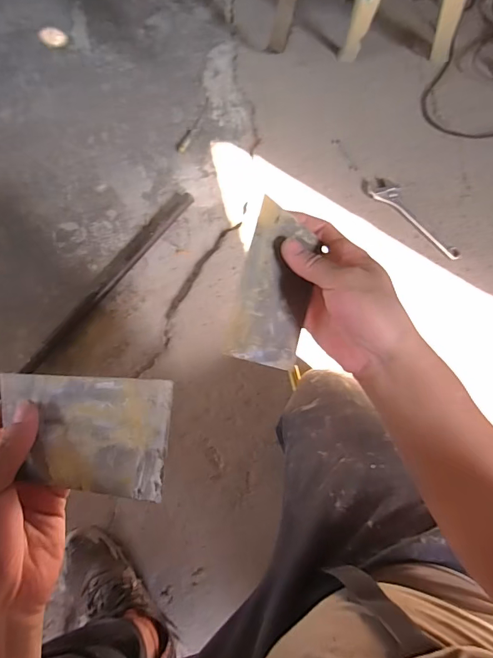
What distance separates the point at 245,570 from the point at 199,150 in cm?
106.4

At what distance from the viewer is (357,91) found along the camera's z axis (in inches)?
48.17

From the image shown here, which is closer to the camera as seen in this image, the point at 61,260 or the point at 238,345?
the point at 238,345

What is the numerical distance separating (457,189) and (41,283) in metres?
1.128

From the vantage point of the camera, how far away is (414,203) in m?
1.103

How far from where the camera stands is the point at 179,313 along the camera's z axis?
968 mm

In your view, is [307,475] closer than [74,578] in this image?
Yes

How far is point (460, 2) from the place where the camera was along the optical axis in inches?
44.29

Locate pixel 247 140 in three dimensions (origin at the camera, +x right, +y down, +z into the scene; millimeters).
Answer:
(-9, -566, 1194)

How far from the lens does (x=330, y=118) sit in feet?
3.933

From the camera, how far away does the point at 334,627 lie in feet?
1.322

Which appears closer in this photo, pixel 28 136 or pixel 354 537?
pixel 354 537

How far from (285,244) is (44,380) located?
0.734 ft

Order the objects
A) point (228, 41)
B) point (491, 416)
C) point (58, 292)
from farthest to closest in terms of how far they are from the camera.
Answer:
point (228, 41)
point (491, 416)
point (58, 292)

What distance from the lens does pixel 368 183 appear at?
1128 millimetres

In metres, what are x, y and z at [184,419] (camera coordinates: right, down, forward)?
(-0.144, 0.193, 0.880)

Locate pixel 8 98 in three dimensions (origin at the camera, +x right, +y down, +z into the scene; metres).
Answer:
(-0.760, -0.733, 1.191)

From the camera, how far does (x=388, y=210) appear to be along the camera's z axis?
1108 mm

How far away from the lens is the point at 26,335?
956 mm

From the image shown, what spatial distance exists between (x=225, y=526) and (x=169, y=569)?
0.439ft

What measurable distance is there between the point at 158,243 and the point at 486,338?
864mm

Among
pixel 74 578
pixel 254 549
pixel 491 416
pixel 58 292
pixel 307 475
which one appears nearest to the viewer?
pixel 307 475

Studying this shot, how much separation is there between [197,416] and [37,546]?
625 millimetres
